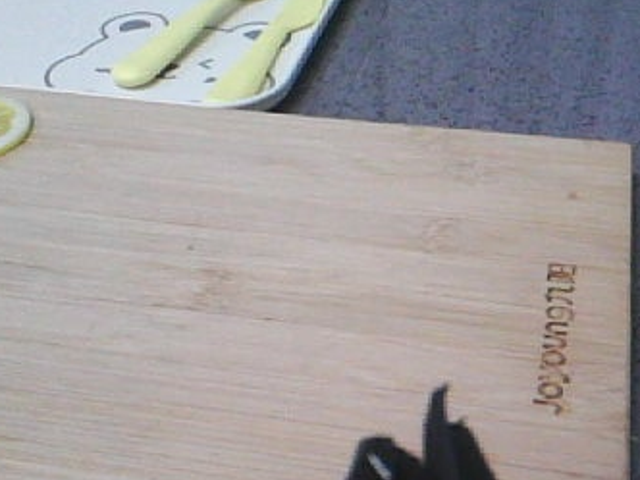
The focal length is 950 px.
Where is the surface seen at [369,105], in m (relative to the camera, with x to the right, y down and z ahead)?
(0.024, -0.065, 0.457)

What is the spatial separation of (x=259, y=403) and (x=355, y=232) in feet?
0.29

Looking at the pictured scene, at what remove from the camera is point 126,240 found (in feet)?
1.18

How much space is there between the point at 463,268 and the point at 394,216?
40 mm

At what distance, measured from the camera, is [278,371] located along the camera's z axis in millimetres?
300

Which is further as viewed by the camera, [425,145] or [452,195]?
[425,145]

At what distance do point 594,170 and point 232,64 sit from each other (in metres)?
0.20

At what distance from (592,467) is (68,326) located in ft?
0.57

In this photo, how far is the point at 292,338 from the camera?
31.0cm

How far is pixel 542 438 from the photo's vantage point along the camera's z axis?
270 millimetres

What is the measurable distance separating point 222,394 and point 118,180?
5.09 inches

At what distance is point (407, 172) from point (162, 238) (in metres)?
0.10

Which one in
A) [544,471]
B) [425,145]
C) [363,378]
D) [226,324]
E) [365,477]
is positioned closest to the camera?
[365,477]

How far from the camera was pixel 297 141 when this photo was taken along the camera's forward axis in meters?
0.40

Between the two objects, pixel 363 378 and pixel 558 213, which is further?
pixel 558 213

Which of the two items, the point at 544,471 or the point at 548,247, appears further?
the point at 548,247

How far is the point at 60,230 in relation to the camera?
365 mm

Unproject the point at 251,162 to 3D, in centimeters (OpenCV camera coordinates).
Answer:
(-2.8, -3.2, 39.3)

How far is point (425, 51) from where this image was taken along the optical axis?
1.636ft

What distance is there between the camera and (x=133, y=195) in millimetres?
380

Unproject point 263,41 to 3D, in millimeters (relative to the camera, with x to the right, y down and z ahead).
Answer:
(-29, -103, 499)

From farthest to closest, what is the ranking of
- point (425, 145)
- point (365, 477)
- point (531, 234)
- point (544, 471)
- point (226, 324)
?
1. point (425, 145)
2. point (531, 234)
3. point (226, 324)
4. point (544, 471)
5. point (365, 477)

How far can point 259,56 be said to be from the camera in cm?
48.4
